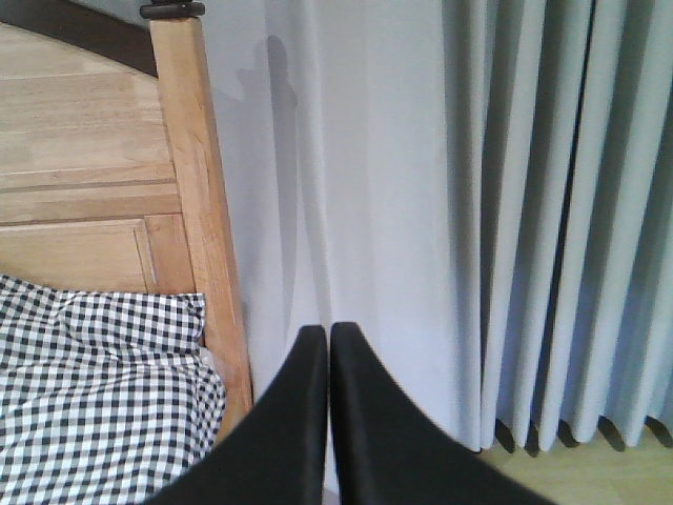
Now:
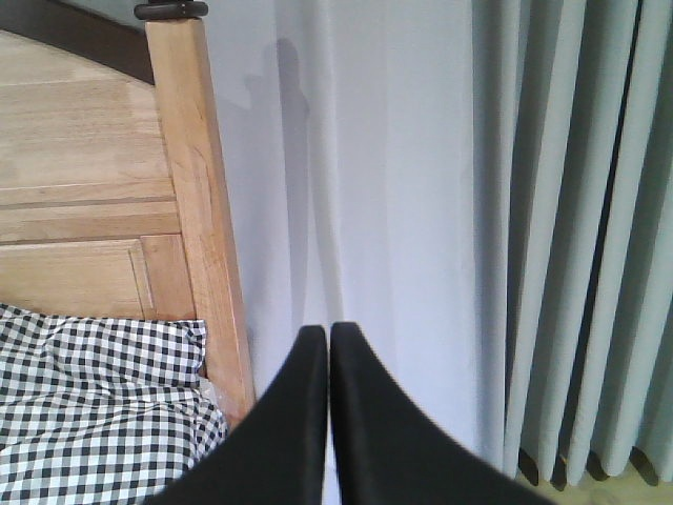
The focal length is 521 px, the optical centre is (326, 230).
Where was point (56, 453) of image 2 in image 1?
[72, 406]
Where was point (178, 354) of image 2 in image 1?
[179, 323]
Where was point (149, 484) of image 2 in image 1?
[157, 431]
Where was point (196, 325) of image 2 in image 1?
[195, 298]
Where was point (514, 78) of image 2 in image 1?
[483, 72]
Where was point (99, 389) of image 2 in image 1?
[108, 355]
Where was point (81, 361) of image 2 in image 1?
[91, 329]
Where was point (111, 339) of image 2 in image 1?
[118, 310]
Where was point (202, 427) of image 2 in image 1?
[202, 388]
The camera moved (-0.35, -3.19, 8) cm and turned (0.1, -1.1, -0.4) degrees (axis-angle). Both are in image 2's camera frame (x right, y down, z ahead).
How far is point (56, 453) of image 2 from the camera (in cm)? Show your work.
In image 1: (72, 406)
Lens distortion: small
Without the rotation = (72, 406) rotated by (-0.1, 1.1, 0.4) degrees = (83, 404)
Shift in y = 404 − 453 = -49 px
Pixels from centre = 404 − 230 = 174 px
Depth = (focal length × move down − pixels from centre × move ahead) ÷ shift = (521 × (-3.19) − 174 × 8) ÷ (-49) = (-1661.99 − 1392) ÷ (-49) = -3053.99 ÷ (-49) = 62.3 cm
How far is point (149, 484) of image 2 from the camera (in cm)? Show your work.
In image 1: (157, 431)
Lens distortion: small
Without the rotation = (157, 431) rotated by (-0.1, 1.1, 0.4) degrees = (166, 430)
Shift in y = 430 − 484 = -54 px
Pixels from centre = 430 − 230 = 200 px
Depth = (focal length × move down − pixels from centre × move ahead) ÷ shift = (521 × (-3.19) − 200 × 8) ÷ (-54) = (-1661.99 − 1600) ÷ (-54) = -3261.99 ÷ (-54) = 60.4 cm
